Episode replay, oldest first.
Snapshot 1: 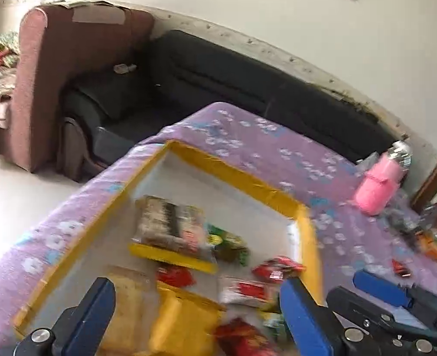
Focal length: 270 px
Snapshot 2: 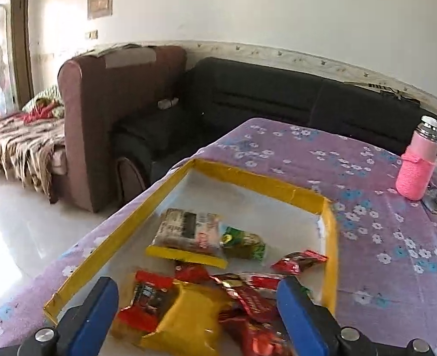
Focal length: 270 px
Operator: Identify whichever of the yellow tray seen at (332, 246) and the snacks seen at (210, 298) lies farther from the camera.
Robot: The yellow tray
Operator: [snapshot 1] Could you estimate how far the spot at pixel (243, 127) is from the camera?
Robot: 669 millimetres
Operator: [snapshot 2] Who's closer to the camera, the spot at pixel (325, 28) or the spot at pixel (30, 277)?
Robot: The spot at pixel (30, 277)
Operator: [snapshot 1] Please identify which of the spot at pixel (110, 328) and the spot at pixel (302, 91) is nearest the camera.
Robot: The spot at pixel (110, 328)
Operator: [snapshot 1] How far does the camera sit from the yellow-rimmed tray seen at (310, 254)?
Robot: 308 millimetres
